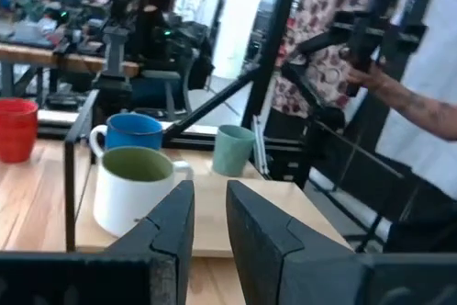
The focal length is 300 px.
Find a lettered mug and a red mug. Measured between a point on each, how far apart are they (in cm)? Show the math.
Lettered mug: at (132, 170), depth ≈ 41.3 cm
Red mug: at (10, 117), depth ≈ 52.0 cm
Gap across the image ≈ 24.9 cm
Depth gap = 52.0 − 41.3 = 10.7 cm
Total distance = √(gap across the image² + depth gap²) = √(24.9² + 10.7²) = 27.1 cm
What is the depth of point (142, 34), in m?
1.78
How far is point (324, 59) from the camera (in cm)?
263.4
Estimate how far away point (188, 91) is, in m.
2.04
